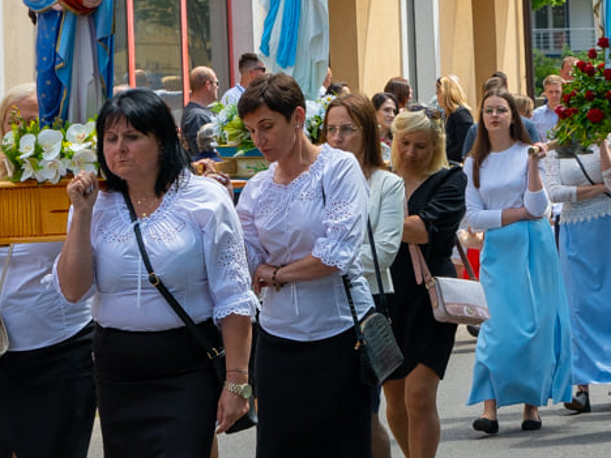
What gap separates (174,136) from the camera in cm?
550

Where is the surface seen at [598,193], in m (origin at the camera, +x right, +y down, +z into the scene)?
(1.87, -0.22, 10.82)

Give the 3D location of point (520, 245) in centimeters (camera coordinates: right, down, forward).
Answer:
(124, 10, 977)

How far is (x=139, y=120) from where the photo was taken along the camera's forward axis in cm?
538

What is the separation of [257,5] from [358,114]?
13700 mm

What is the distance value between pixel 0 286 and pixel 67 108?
72 cm

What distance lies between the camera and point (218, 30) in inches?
818

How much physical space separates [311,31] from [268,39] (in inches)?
15.7

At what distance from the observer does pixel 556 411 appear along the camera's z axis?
10640 mm

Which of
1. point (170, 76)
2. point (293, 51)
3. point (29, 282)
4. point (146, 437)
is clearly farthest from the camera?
point (170, 76)

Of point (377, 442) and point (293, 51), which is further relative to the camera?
point (293, 51)

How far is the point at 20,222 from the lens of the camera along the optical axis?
5857mm

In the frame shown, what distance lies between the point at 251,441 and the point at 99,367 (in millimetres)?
4466

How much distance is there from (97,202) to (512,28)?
22.2m

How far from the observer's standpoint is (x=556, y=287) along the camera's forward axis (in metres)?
9.92

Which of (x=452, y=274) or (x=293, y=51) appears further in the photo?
(x=293, y=51)

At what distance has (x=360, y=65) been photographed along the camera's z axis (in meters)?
22.7

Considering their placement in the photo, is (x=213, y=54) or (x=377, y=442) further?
(x=213, y=54)

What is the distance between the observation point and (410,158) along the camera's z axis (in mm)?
7999

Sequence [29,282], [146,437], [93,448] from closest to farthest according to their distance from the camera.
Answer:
[146,437] → [29,282] → [93,448]

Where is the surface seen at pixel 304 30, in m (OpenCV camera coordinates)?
(-0.01, -1.56, 13.37)

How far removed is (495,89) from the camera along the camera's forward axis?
987cm

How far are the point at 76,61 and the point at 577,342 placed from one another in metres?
5.28
